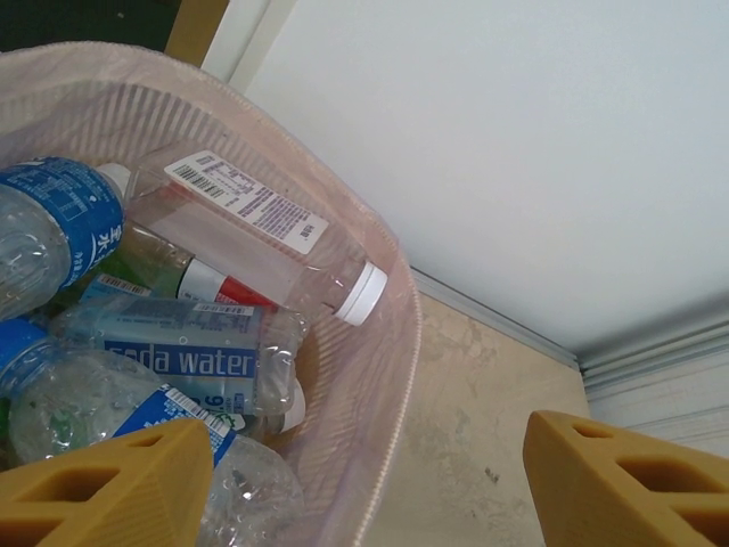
Distance from the claw tips to the pink liner at pixel column 393, row 343 is estimated at 0.176 m.
The off-center distance of the barcode sticker at pixel column 257, row 223 from the gripper centerline is 0.061 m to the left.
The photo places the barcode sticker at pixel column 257, row 223 at a depth of 0.257 m.
